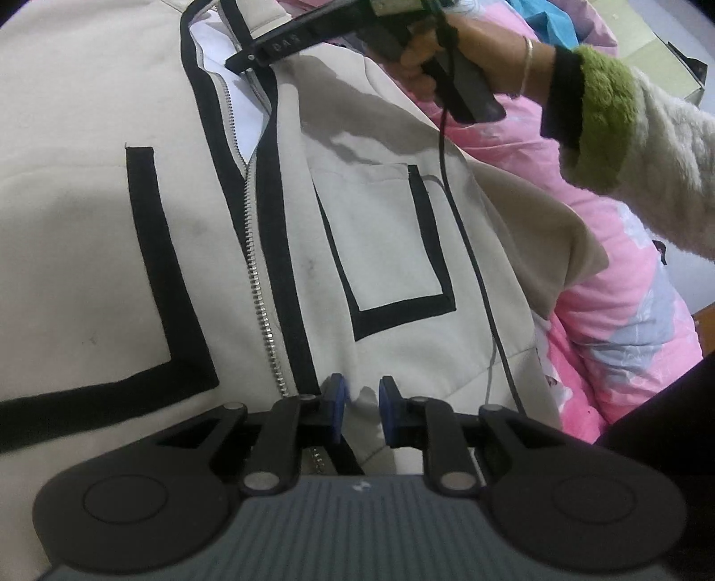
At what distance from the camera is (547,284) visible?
1.008ft

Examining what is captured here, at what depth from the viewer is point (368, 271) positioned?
19.2cm

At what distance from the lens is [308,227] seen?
6.42 inches

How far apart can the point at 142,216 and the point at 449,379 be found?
0.184 metres

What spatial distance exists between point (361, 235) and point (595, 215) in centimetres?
36.2

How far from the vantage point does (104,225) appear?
0.328 feet

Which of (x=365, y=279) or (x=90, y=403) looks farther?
(x=365, y=279)

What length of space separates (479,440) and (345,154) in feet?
0.677

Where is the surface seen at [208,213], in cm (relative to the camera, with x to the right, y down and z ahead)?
(-7.0, -4.1, 13.7)

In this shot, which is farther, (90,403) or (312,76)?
(312,76)

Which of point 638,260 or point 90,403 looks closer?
point 90,403

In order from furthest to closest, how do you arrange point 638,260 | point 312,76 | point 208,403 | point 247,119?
1. point 638,260
2. point 312,76
3. point 247,119
4. point 208,403

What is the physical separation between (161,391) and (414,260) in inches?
6.60

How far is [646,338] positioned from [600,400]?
121mm

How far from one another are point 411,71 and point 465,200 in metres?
0.116

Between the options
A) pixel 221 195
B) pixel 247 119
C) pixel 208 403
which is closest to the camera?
pixel 208 403

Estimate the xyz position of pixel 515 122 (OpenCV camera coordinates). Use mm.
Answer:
(203, -240, 362)

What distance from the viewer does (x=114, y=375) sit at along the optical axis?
8.8cm

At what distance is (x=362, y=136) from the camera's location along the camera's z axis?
0.789 ft

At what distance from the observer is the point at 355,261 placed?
0.189 metres

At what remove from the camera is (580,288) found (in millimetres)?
379

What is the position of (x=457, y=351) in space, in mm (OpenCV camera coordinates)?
(61, 30, 207)

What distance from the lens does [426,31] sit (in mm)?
162
